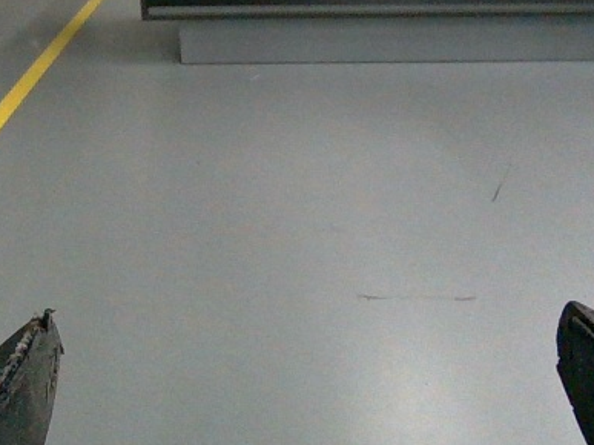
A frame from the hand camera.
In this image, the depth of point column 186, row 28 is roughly 177.6 cm.
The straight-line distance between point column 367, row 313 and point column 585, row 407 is 87.6 cm.
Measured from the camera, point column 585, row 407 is 9.8 cm away.
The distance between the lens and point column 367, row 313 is 96.5 cm.
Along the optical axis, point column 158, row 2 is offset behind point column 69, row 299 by 72.6 cm.
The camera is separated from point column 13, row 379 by 8.2 cm.
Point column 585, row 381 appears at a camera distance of 9.7 cm.
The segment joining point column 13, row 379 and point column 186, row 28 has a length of 181.9 cm.
